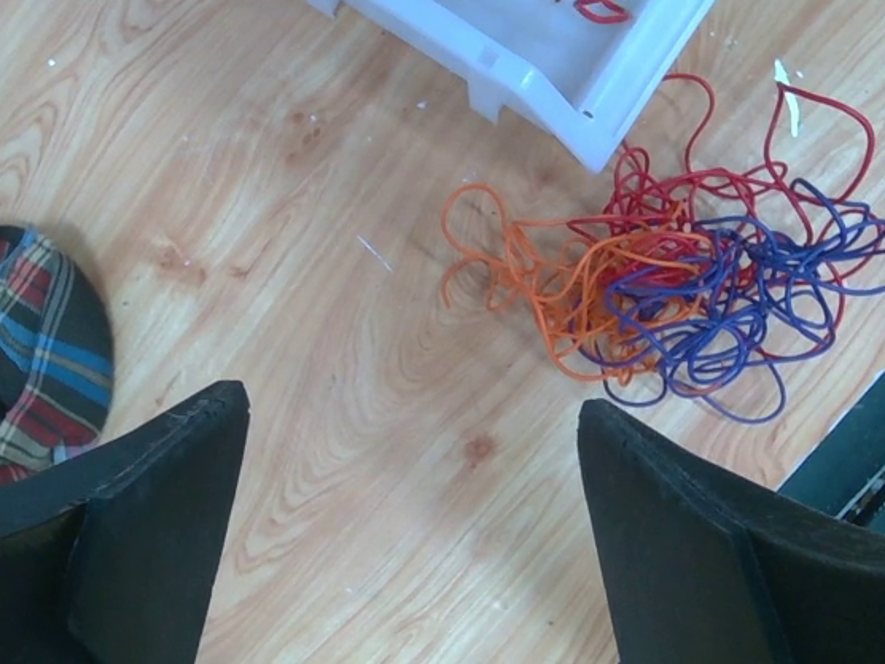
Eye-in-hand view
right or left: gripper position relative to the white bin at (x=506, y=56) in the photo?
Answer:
Left.
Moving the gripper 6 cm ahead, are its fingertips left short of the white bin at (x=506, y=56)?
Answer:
Yep.
